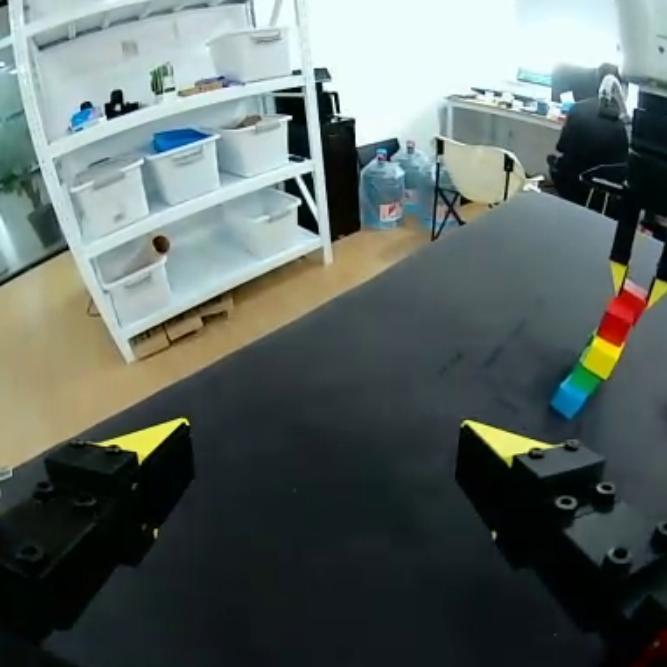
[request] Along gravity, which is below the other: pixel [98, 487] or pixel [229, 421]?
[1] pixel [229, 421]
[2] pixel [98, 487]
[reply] 1
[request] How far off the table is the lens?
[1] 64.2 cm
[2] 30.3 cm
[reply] 2
